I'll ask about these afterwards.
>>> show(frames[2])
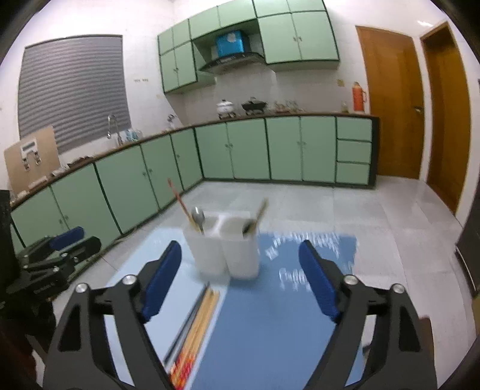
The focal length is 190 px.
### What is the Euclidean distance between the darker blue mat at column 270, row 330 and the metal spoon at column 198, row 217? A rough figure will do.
27 cm

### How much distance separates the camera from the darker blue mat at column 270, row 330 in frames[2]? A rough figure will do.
25 cm

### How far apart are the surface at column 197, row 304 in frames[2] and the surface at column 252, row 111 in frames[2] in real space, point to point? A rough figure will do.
215 cm

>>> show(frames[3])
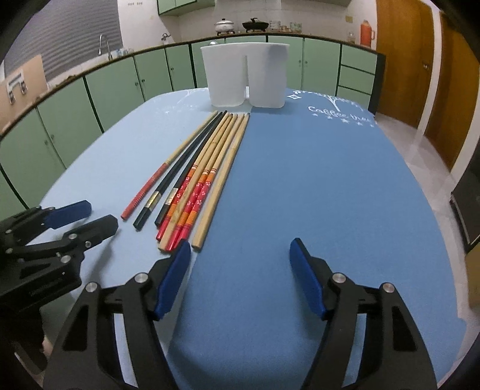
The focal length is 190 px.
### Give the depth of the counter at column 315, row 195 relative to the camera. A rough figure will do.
16 cm

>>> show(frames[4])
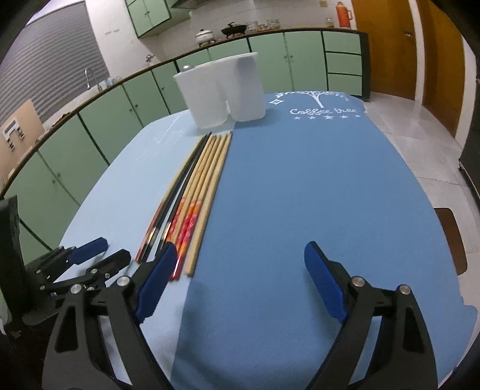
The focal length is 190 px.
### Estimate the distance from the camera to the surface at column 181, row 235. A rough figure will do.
17 cm

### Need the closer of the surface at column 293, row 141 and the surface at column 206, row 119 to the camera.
the surface at column 293, row 141

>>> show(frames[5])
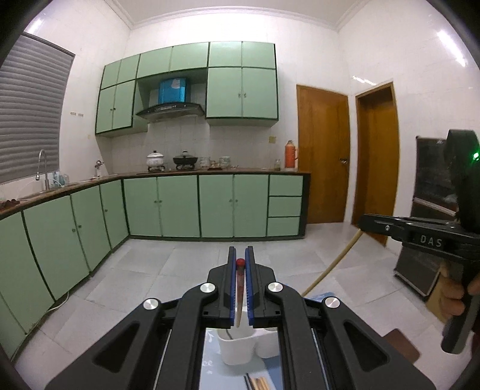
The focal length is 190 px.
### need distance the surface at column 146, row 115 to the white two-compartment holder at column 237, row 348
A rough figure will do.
232 cm

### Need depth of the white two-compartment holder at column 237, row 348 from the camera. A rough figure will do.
26 cm

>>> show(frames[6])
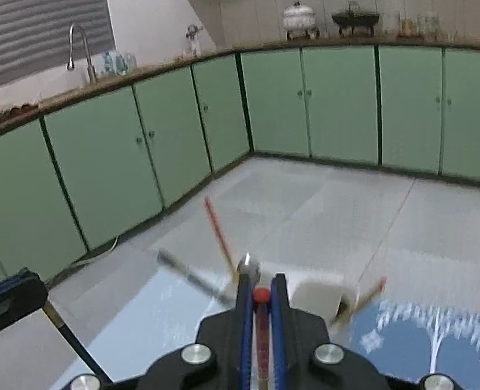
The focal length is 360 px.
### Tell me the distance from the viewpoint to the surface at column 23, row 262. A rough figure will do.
136 cm

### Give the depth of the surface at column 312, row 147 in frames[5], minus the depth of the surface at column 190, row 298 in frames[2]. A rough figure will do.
202 cm

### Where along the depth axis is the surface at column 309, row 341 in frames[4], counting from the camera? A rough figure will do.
9 cm

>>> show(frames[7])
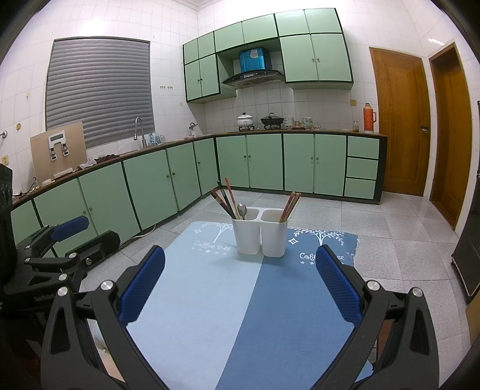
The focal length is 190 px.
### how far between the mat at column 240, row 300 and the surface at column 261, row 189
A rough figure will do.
206 cm

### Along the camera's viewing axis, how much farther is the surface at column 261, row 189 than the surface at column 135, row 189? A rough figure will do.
92 cm

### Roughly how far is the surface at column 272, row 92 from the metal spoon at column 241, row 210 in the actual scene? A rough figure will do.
238 cm

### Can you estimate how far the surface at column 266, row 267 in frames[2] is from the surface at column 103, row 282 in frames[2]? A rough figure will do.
129 cm

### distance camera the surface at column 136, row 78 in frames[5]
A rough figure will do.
161 cm

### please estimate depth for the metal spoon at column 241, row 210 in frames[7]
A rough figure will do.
53 cm

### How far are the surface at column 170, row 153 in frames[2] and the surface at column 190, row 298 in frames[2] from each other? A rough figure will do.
182 cm

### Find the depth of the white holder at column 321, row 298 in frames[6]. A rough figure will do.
38 cm

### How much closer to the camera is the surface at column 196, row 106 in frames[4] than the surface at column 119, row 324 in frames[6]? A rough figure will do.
23 cm

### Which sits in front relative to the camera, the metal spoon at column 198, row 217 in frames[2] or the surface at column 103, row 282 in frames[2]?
the metal spoon at column 198, row 217 in frames[2]

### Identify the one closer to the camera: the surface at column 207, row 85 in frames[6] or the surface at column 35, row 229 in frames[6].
the surface at column 35, row 229 in frames[6]

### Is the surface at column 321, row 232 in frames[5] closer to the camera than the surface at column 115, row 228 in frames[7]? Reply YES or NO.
NO

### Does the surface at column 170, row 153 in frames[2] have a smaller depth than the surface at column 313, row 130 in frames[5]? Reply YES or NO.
YES

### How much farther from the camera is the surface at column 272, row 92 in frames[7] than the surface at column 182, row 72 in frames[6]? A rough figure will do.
39 cm

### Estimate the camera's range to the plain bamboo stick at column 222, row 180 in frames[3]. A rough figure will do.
17 cm

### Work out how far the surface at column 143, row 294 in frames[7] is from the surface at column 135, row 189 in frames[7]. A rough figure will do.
166 cm

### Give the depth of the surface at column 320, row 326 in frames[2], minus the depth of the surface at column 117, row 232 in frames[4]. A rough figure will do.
3 cm

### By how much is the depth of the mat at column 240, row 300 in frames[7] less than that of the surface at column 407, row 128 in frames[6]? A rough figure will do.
141 cm

